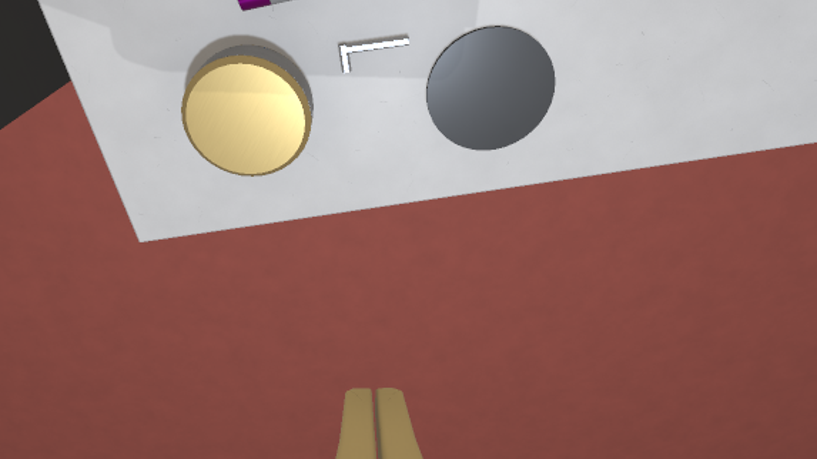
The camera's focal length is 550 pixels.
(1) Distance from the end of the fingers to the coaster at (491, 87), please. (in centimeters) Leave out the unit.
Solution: 29.4
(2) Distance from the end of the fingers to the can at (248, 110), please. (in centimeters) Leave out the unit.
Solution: 25.7
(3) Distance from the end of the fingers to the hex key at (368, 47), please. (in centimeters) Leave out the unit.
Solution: 27.6
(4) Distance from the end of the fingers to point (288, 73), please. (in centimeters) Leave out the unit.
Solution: 25.5
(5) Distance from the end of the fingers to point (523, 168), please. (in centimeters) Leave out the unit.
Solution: 32.1
